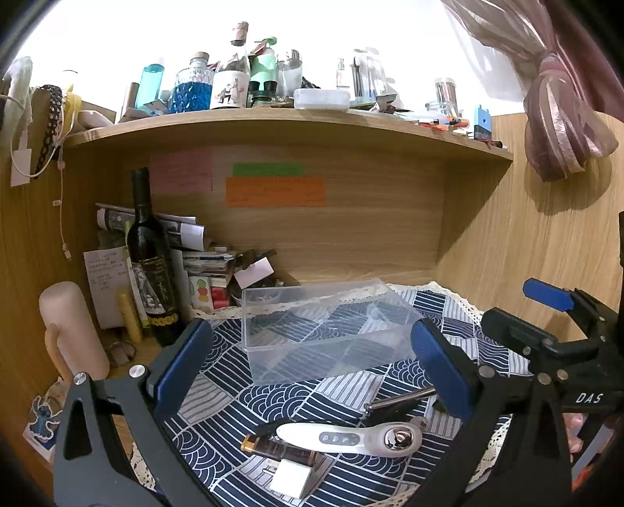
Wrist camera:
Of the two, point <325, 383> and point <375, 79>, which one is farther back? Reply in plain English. Looks like point <375, 79>.
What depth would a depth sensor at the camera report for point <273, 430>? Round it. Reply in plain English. About 8 in from the camera.
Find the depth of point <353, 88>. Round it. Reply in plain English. 15 in, roughly.
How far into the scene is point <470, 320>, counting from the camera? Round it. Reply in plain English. Roughly 16 in.
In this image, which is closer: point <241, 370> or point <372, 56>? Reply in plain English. Point <241, 370>, it seems.
